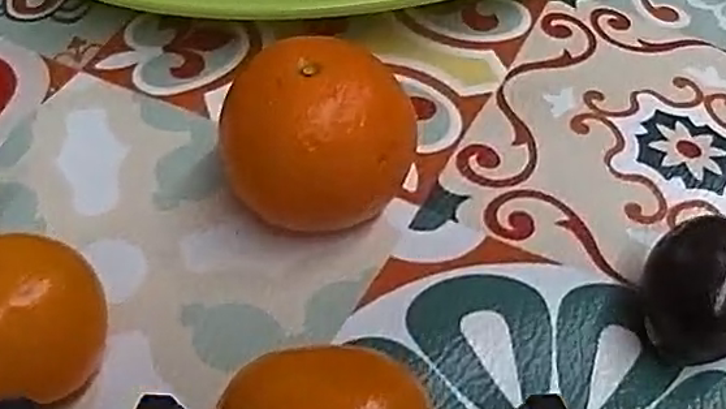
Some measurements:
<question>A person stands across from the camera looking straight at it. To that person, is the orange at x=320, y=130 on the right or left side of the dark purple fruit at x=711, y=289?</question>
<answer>right</answer>
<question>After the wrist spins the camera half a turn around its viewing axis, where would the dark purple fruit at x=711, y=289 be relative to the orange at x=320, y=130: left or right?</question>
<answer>left</answer>
